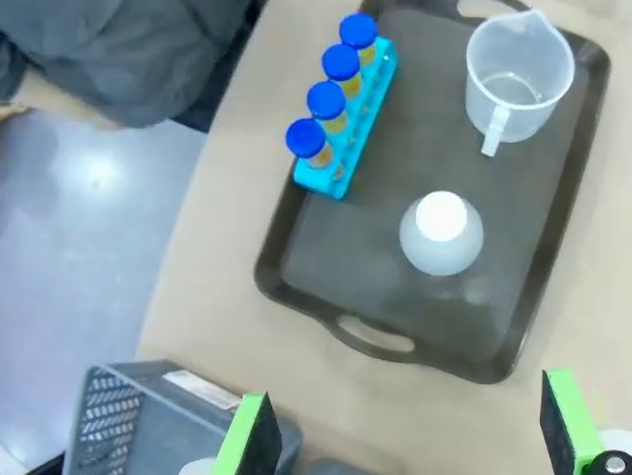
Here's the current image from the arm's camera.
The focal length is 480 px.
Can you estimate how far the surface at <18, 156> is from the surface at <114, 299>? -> 88.4 cm.
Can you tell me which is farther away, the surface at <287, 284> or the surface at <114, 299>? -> The surface at <114, 299>.
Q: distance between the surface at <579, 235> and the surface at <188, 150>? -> 140.8 cm.
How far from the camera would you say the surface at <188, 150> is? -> 163.0 cm.
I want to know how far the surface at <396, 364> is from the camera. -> 49.2 cm.
